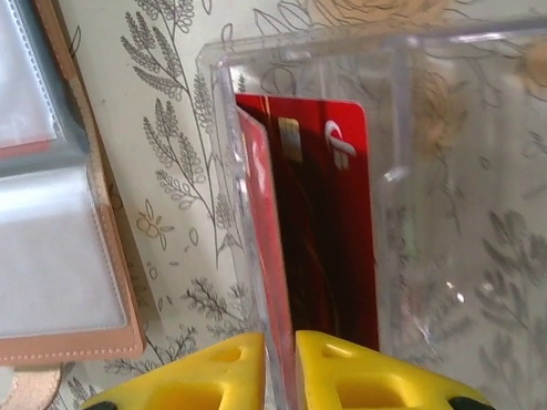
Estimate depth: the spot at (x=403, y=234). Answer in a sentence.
Measured from the camera, the spot at (x=403, y=234) is 146 mm away.
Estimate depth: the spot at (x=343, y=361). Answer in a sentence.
Measured from the camera, the spot at (x=343, y=361) is 76 mm away.
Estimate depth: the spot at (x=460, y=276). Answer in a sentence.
Measured from the camera, the spot at (x=460, y=276) is 150 mm away.
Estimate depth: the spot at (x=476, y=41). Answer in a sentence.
Measured from the camera, the spot at (x=476, y=41) is 120 mm away.
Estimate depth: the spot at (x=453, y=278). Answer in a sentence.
Measured from the camera, the spot at (x=453, y=278) is 151 mm away.
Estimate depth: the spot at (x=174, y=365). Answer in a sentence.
Measured from the camera, the spot at (x=174, y=365) is 76 mm away.
